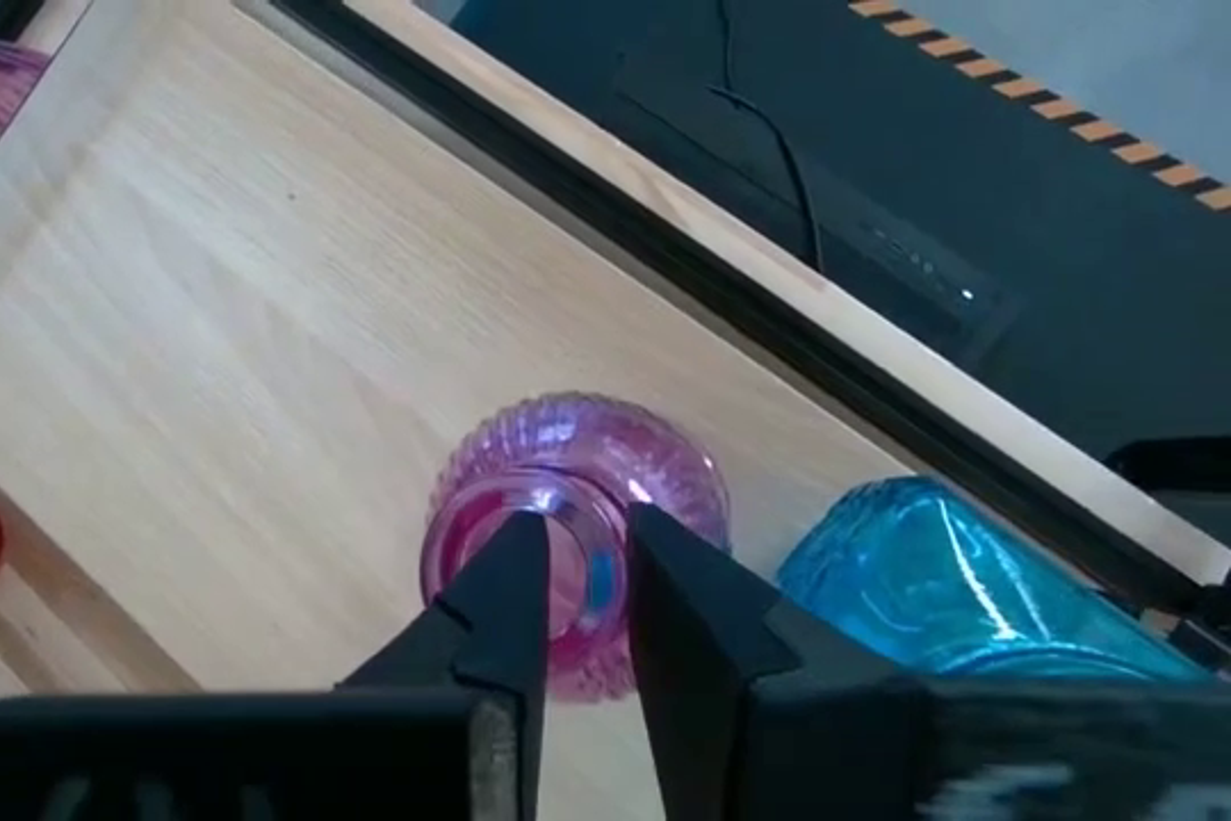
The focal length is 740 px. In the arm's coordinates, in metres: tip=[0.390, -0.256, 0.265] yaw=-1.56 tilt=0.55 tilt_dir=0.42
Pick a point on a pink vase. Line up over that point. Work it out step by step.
Pink vase: pixel (12, 69)
Where the gripper would land: (645, 527)
Gap right in the image: about -0.308 m
Gap up in the image: about 0.221 m
Image right, in the arm's axes = (cos(yaw), sin(yaw)) = (cos(-1.56), sin(-1.56)) = (0.011, -1.000)
Image up, in the arm's axes = (-sin(yaw), cos(yaw)) = (1.000, 0.011)
Move = gap right * image right + gap up * image up = -0.308 * (0.011, -1.000) + 0.221 * (1.000, 0.011) = (0.218, 0.310) m
Goal = tip + move = (0.390, -0.256) + (0.218, 0.310) = (0.608, 0.054) m
Distance to move = sqrt(0.218^2 + 0.310^2) = 0.379 m
Lined up before moving (within 0.02 m)? 0.379 >= 0.02, so no
